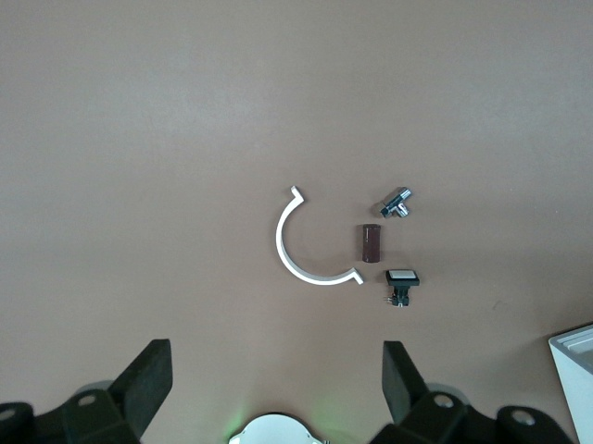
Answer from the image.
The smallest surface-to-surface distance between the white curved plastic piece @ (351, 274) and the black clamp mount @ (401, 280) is 4.1 centimeters.
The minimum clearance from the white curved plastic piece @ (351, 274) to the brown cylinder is 2.0 centimeters.
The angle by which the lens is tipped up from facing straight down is 12 deg.
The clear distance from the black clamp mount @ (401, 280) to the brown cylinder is 3.1 centimeters.
